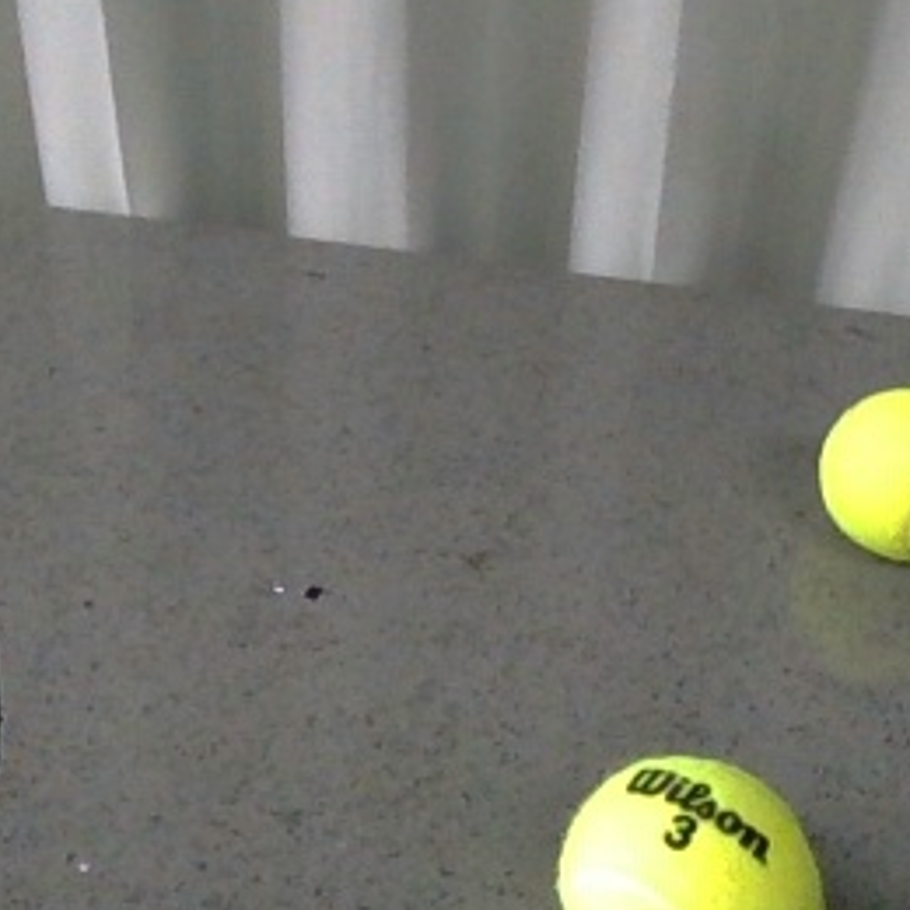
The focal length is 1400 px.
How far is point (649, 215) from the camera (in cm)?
71.9
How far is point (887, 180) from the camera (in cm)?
69.1
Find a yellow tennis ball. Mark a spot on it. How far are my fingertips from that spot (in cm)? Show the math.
Where the fingertips would meet: pixel (551, 668), depth ≈ 10.2 cm
Yellow tennis ball: pixel (691, 887), depth ≈ 34.4 cm
Ahead = object depth - fingertip depth = 34.4 - 10.2 = 24.2 cm
Right of the fingertips ≈ 5.6 cm
Down from the fingertips ≈ 10.5 cm
Distance = sqrt(ahead^2 + right^2 + down^2) = sqrt(24.2^2 + 5.6^2 + 10.5^2) = 27.0 cm
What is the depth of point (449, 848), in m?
0.417
